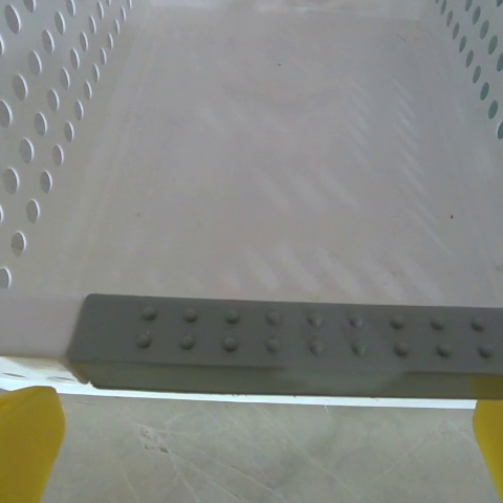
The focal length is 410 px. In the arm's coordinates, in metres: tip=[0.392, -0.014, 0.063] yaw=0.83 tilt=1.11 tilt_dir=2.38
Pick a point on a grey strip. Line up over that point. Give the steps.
Grey strip: at (337, 346)
Going straight down, the gripper lands at: (267, 408)
Gap right in the picture ≈ 0.010 m
Gap up in the picture ≈ 0.000 m
Picture right, in the arm's axes = (cos(yaw), sin(yaw)) = (cos(0.83), sin(0.83)) = (0.675, 0.738)
Picture up, in the arm's axes = (-sin(yaw), cos(yaw)) = (-0.738, 0.675)
Move = gap right · picture right + gap up · picture up = 0.010 · (0.675, 0.738) + 0.000 · (-0.738, 0.675) = (0.007, 0.007) m
Target = tip + move = (0.392, -0.014) + (0.007, 0.007) = (0.399, -0.007) m
Length of the move = √(0.007² + 0.007²) = 0.010 m
Already lined up (within 0.02 m)? 0.010 < 0.02, so yes
